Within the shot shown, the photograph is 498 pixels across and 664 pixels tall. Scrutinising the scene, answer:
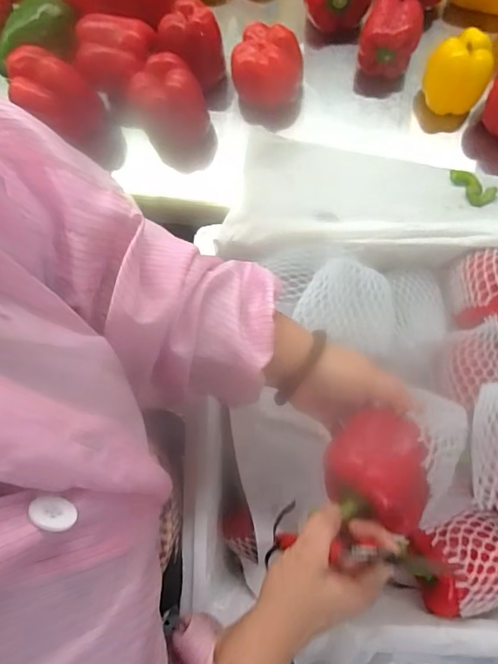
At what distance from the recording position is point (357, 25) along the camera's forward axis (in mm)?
622

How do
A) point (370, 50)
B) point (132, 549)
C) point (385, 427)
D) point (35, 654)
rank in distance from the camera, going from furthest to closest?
point (370, 50), point (385, 427), point (132, 549), point (35, 654)

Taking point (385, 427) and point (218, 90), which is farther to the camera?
point (218, 90)

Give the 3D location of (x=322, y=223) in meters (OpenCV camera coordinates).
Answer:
(0.085, -0.120, 0.500)

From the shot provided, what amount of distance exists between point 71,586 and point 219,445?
0.988ft

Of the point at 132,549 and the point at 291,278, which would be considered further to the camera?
the point at 291,278

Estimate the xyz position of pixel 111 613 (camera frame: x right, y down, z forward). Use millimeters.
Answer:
(-68, 142, 227)

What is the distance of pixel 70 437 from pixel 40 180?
186 millimetres

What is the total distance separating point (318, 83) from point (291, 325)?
0.422 meters

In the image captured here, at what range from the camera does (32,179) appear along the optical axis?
316 mm

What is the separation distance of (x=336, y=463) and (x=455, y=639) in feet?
0.749

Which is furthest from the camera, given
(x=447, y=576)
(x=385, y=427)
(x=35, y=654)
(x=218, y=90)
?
(x=218, y=90)

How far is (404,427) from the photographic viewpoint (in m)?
0.352

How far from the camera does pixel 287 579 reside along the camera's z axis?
317 millimetres

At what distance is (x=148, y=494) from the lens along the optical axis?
0.268m

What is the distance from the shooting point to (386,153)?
23.16 inches

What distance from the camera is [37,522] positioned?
196 millimetres

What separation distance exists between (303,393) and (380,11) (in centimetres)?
49.4

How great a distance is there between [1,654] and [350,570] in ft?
0.737

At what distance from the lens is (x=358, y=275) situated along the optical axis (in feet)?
1.483

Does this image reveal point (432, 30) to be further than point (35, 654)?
Yes

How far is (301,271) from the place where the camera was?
0.497m

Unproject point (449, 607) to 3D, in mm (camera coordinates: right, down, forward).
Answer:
(195, 267, 408)
